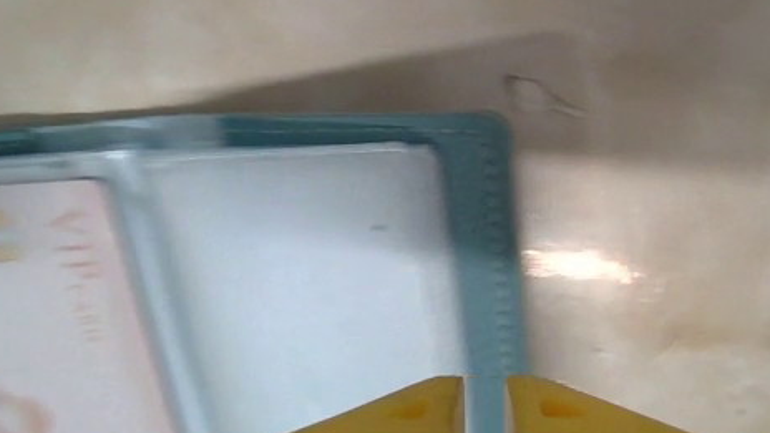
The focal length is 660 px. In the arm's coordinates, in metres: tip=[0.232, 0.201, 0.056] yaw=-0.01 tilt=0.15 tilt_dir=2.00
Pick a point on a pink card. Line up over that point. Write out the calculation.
Pink card: at (42, 335)
Going straight down, the gripper lands at: (498, 254)
Error right in the picture: about -0.101 m
Error up in the picture: about -0.019 m
Picture right, in the arm's axes = (cos(yaw), sin(yaw)) = (cos(-0.01), sin(-0.01)) = (1.000, -0.010)
Picture up, in the arm's axes = (-sin(yaw), cos(yaw)) = (0.010, 1.000)
Move = error right * picture right + error up * picture up = -0.101 * (1.000, -0.010) + (-0.019) * (0.010, 1.000) = (-0.101, -0.018) m
Target = tip + move = (0.232, 0.201) + (-0.101, -0.018) = (0.131, 0.183) m
Distance to move = sqrt((-0.101)^2 + (-0.018)^2) = 0.103 m
Lined up before moving (within 0.02 m)? 0.103 >= 0.02, so no
